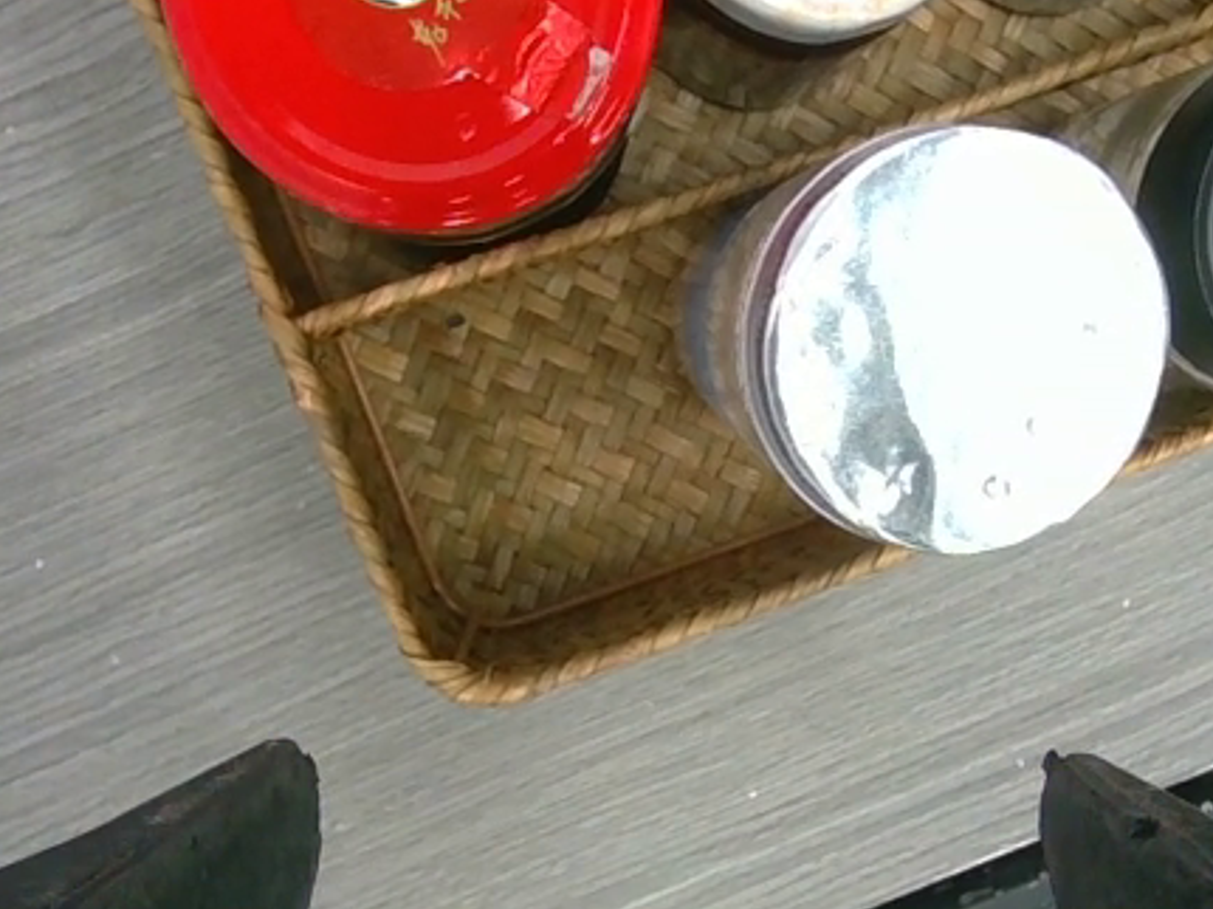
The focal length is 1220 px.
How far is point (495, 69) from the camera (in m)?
0.160
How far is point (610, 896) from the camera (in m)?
0.344
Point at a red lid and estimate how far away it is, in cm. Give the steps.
Position in the image: (418, 63)
Edge pixels: (196, 86), (641, 86)
Size in the image = 641 - 196 = 445 px
True size ≈ 5.8 cm
Distance = focal length * true size / size in the image = 1220 * 5.8 / 445 = 15.9 cm
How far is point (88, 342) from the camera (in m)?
0.294
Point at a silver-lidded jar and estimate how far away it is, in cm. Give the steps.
Position in the image: (923, 331)
Edge pixels: (780, 474), (1114, 187)
Size in the image = sqrt((1114 - 780)^2 + (474 - 187)^2) = 440 px
True size ≈ 5.7 cm
Distance = focal length * true size / size in the image = 1220 * 5.7 / 440 = 15.8 cm
